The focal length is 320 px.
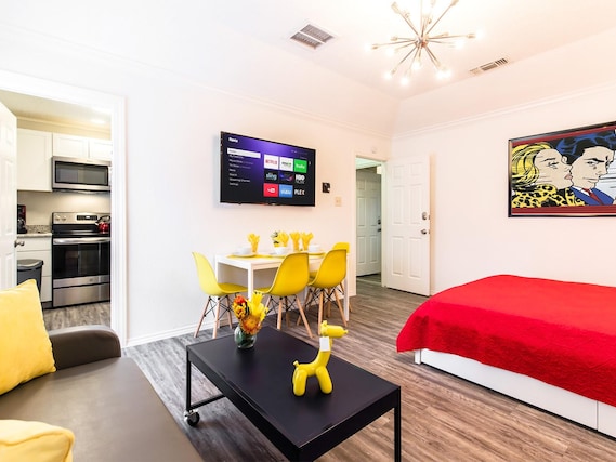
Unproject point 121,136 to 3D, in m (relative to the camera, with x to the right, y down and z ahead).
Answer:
(-1.62, -0.82, 2.90)

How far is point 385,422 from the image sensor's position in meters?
1.84

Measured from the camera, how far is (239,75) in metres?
3.41

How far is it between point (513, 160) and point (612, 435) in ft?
10.4

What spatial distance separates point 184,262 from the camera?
3308 mm

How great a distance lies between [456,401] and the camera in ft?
6.63

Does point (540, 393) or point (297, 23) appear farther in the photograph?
point (297, 23)

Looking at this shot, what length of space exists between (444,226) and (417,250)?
52cm

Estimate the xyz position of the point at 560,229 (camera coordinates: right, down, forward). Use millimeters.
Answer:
(2900, -13, 3604)

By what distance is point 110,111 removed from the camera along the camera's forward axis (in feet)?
9.44

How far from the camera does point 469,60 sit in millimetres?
3429

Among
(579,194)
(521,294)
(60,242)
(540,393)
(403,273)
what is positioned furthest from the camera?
(403,273)

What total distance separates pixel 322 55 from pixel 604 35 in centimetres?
266

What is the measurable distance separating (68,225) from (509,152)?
5.97 m

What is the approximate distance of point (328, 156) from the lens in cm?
447

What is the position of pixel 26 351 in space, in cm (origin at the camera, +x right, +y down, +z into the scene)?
(-116, 49, 138)

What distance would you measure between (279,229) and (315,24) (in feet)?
7.17

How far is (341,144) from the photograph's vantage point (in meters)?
4.61

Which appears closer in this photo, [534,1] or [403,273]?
[534,1]

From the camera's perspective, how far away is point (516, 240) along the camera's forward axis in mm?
3938

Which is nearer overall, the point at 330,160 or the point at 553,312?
the point at 553,312

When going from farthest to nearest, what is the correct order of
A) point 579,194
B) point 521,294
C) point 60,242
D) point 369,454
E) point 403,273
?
point 403,273 → point 60,242 → point 579,194 → point 521,294 → point 369,454

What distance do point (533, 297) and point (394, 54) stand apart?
2.66 meters
